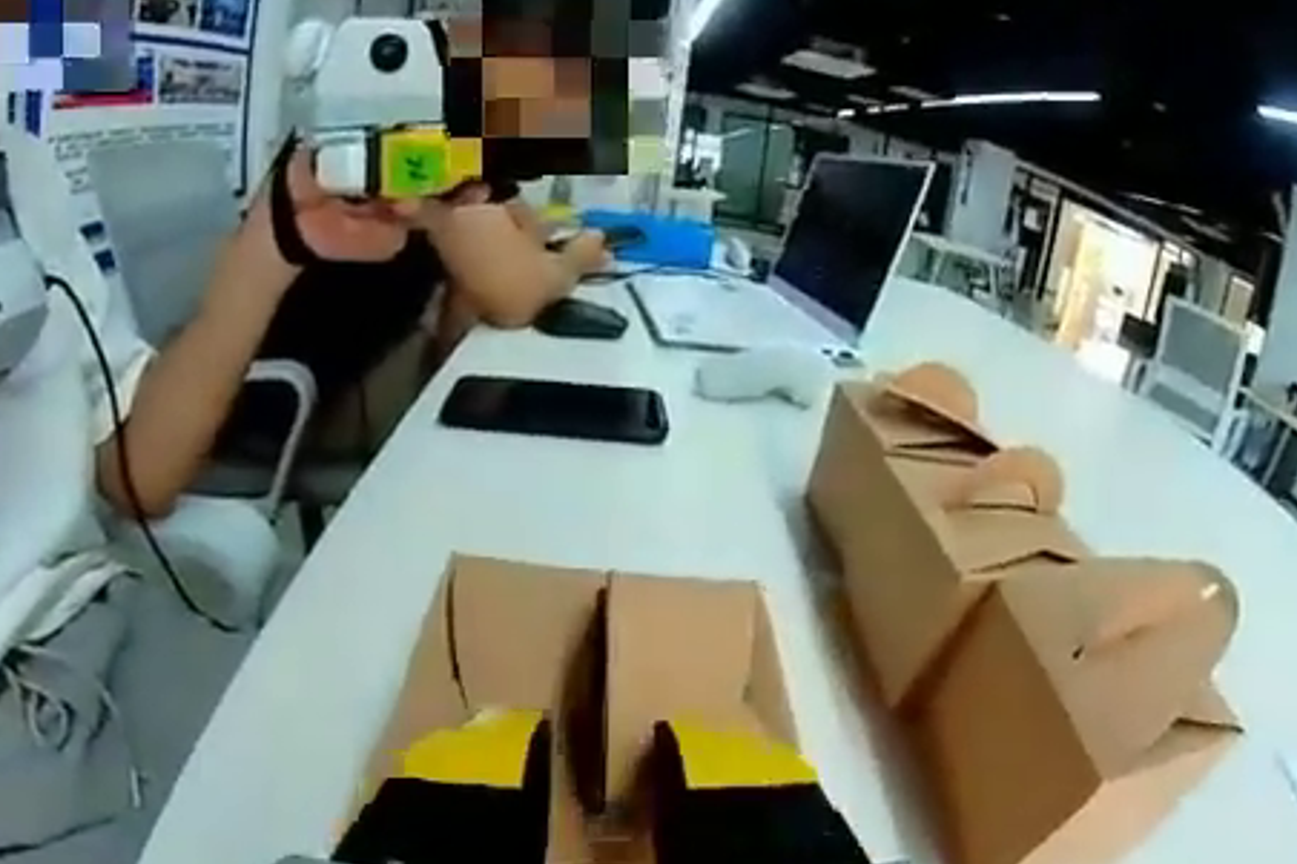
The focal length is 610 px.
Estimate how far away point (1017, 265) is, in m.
4.42
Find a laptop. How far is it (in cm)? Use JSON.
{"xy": [833, 239], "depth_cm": 77.7}
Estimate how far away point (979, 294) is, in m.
4.47
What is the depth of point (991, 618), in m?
0.18
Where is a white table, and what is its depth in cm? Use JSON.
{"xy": [532, 486], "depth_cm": 37.4}
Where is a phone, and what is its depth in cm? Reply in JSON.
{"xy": [552, 409], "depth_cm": 46.3}
